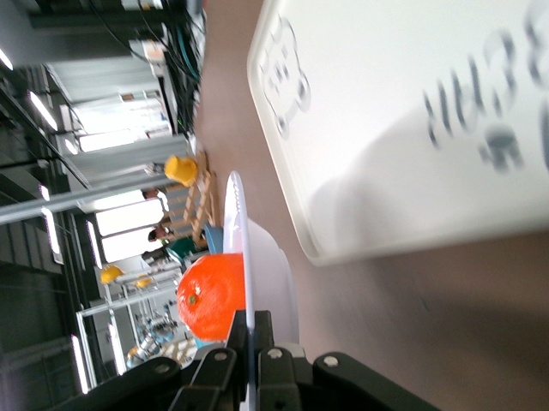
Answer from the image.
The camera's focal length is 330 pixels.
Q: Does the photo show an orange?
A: Yes
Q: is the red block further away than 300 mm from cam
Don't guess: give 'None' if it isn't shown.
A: None
